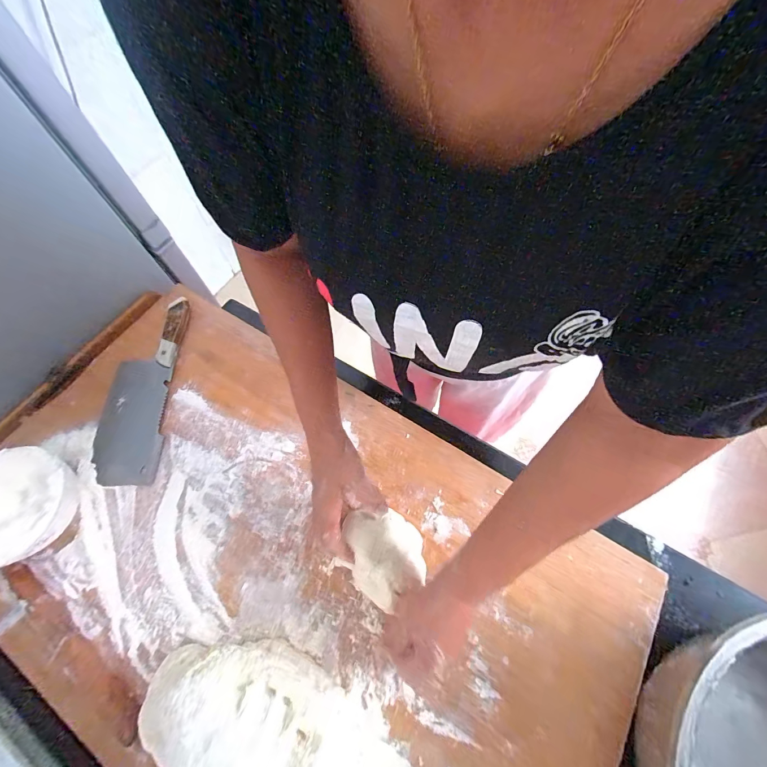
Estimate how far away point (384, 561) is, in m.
0.372
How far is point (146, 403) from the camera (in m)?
0.536
